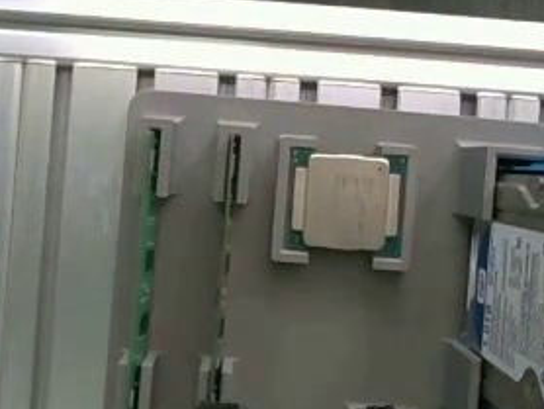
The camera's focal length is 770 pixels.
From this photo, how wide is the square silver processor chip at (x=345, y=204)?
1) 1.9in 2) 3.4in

1

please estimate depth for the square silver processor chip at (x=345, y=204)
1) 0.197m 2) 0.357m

2

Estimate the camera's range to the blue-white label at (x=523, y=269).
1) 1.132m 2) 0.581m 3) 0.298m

3

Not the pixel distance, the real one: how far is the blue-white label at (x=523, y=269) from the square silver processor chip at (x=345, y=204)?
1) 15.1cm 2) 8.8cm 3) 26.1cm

2

